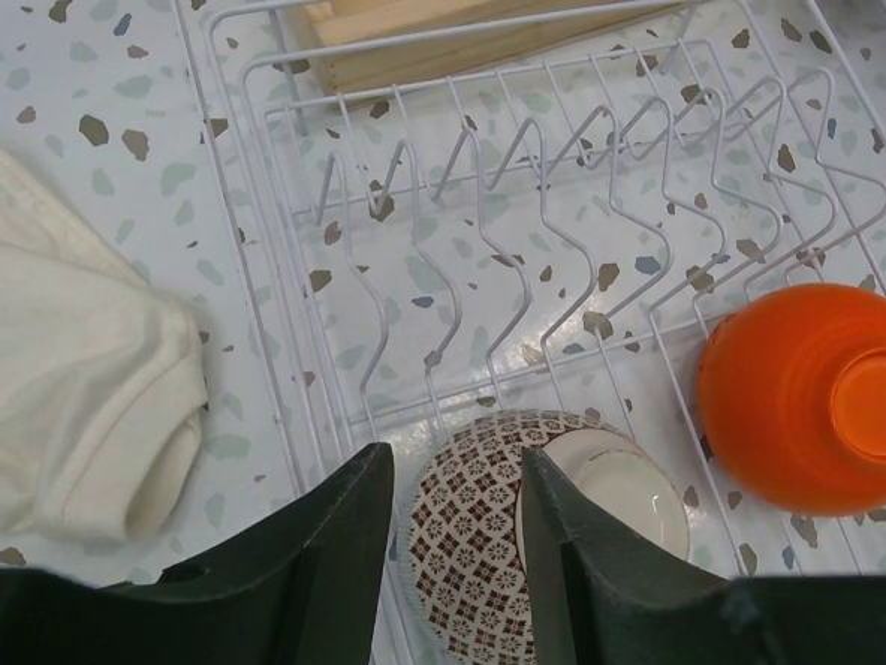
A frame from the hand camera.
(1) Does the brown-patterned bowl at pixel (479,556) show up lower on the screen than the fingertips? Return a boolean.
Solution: True.
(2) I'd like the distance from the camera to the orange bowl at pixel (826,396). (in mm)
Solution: Somewhere near 233 mm.
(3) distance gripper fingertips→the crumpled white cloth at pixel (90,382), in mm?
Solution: I estimate 187 mm.
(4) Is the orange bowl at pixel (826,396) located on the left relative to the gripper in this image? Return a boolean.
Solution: False
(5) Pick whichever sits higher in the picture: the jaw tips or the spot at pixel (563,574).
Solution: The jaw tips are higher in the picture.
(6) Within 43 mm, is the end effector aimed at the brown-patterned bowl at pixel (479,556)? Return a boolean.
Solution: False
